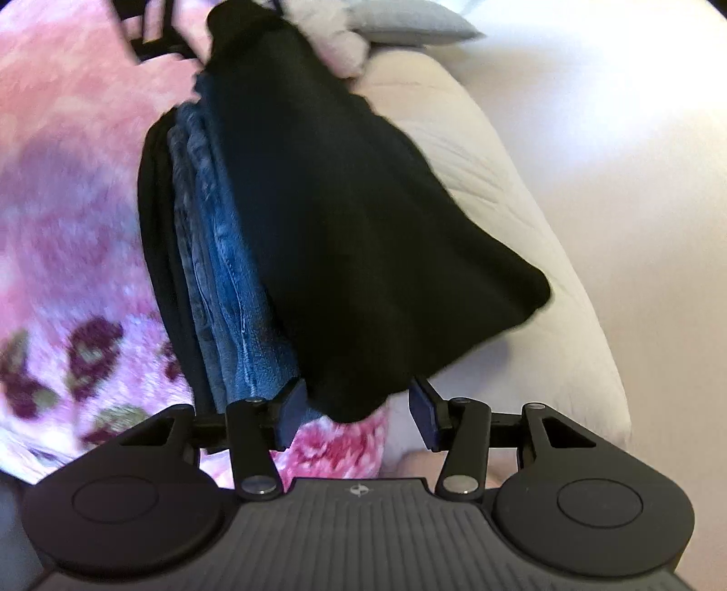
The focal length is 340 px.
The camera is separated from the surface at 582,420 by 30 centimetres.
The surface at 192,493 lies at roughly 5 centimetres from the camera.
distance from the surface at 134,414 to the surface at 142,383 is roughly 2 centimetres
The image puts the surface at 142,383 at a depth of 17 centimetres.
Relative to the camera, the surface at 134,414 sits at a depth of 16 centimetres.
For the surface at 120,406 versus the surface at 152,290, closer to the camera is the surface at 120,406.
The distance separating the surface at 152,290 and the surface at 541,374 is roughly 36 centimetres.
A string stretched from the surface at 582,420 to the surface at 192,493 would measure 37 centimetres.
